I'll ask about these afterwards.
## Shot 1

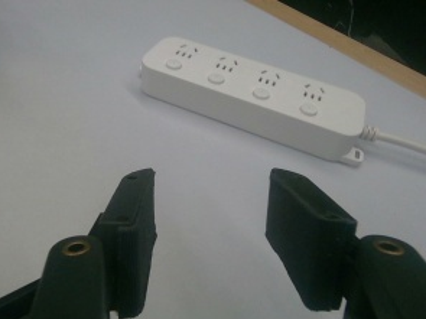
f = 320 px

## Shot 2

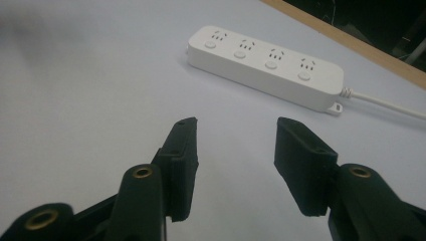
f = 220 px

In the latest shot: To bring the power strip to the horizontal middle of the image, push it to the left.
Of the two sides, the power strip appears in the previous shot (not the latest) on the right.
